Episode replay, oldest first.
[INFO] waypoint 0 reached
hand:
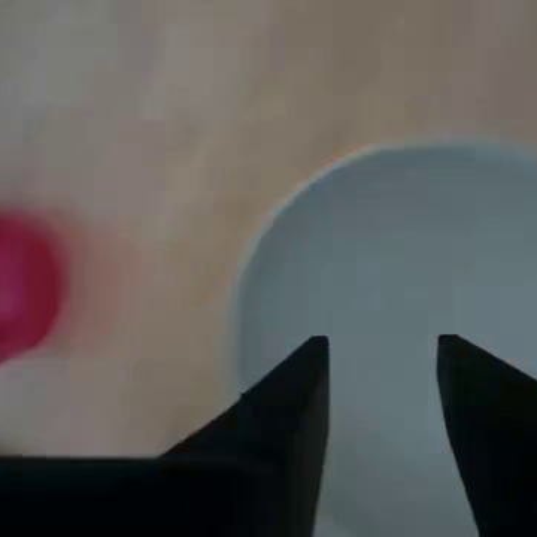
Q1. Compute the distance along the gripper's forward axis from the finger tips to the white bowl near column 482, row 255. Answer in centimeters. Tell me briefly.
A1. Something like 13.6 cm.

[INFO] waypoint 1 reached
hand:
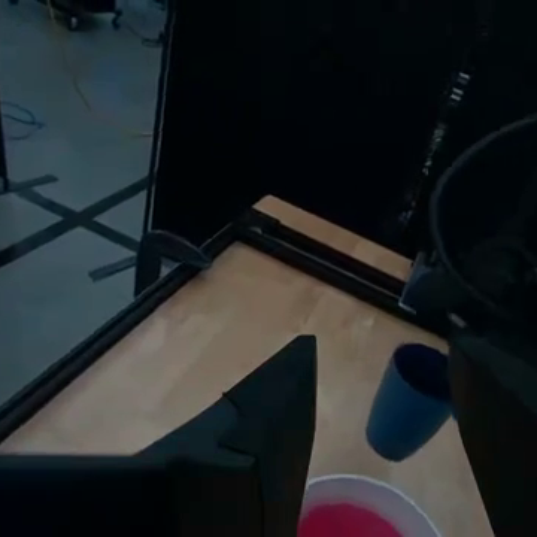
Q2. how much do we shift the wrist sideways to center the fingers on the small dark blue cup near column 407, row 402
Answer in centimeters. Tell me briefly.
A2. Around 5.4 cm to the right.

